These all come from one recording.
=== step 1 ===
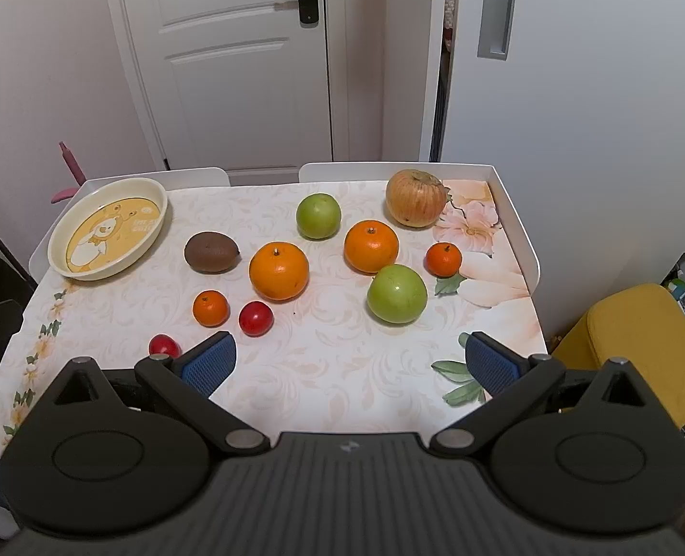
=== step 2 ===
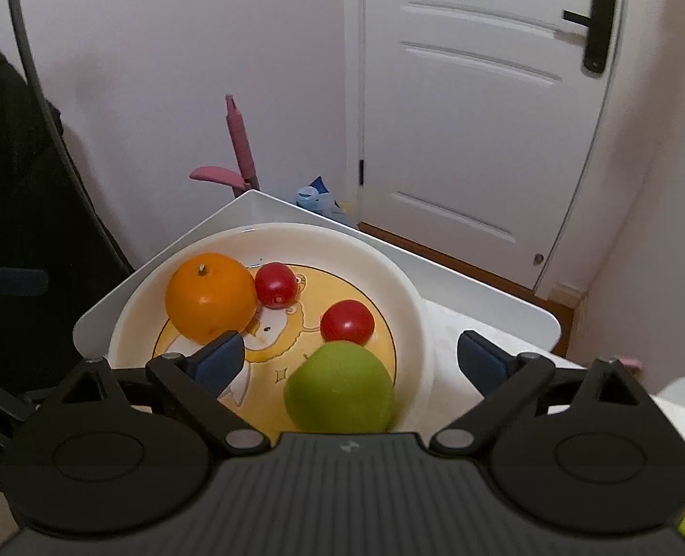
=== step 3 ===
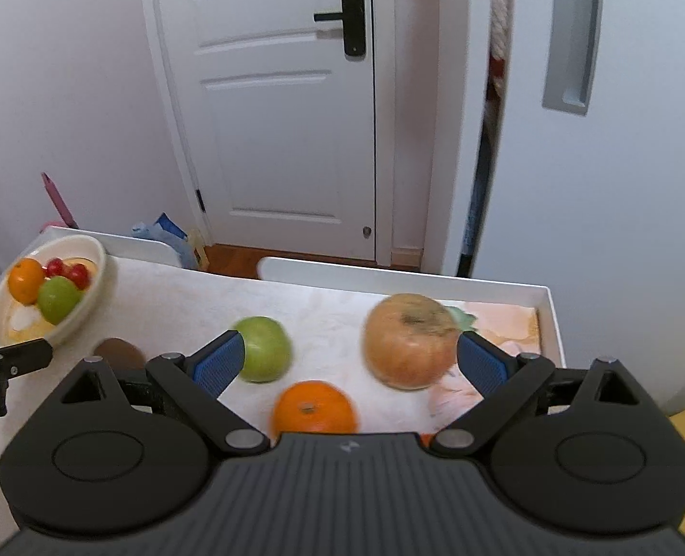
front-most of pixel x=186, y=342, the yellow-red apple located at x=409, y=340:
The yellow-red apple located at x=409, y=340
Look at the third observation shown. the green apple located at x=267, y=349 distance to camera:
0.256 m
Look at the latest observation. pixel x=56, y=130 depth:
0.710 m
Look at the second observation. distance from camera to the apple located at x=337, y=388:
0.152 m
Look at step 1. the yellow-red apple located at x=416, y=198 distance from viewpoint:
0.387 m
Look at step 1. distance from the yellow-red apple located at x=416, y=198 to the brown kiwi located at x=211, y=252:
0.233 m
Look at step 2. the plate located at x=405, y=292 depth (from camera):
0.225 m
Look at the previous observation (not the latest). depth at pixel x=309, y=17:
0.804 m
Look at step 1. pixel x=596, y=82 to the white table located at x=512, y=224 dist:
0.307 m
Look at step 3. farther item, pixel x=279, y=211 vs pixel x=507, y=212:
Pixel x=279, y=211
